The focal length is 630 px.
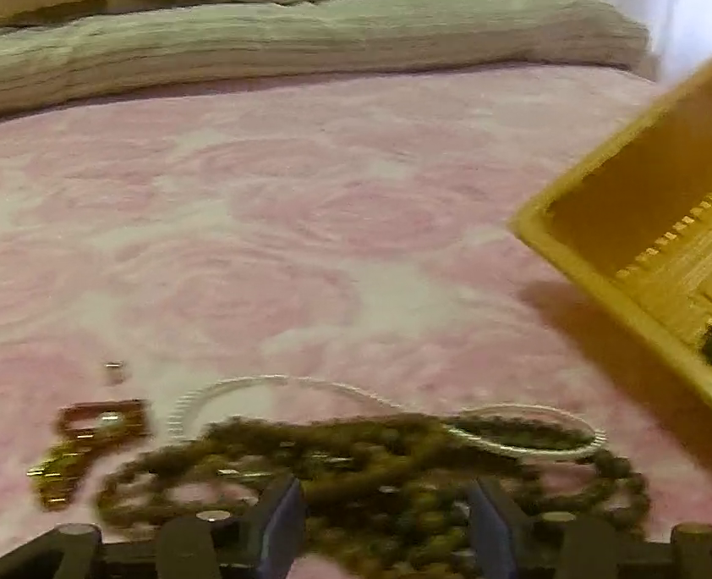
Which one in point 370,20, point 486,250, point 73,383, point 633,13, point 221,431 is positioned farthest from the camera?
point 633,13

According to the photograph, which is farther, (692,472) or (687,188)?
(687,188)

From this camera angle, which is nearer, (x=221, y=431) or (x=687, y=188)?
(x=221, y=431)

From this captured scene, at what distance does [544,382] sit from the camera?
27.0 centimetres

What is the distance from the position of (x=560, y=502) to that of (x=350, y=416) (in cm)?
9.1

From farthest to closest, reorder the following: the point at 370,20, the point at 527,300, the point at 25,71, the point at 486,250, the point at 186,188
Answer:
the point at 370,20, the point at 25,71, the point at 186,188, the point at 486,250, the point at 527,300

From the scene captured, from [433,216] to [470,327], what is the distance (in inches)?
5.05

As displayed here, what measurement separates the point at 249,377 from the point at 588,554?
19.8 centimetres

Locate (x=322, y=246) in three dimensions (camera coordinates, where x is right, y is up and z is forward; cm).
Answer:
(-2.0, 2.5, 37.2)

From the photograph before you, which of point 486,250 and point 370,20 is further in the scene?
point 370,20

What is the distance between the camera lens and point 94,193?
42.5cm

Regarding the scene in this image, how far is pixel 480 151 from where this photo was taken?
53.3 centimetres

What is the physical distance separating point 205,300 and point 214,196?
0.133m

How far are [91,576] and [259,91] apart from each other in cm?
63.8

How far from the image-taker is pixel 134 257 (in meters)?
0.352

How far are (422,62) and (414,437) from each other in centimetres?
65.1

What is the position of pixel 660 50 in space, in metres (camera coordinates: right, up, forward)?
(0.793, 0.647, 1.443)

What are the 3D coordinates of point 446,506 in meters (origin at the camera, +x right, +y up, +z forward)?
(0.027, -0.065, 0.179)

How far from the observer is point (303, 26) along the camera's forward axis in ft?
2.204

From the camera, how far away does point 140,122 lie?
567mm

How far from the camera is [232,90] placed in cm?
65.8

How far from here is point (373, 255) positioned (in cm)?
36.7

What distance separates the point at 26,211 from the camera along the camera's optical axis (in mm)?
399
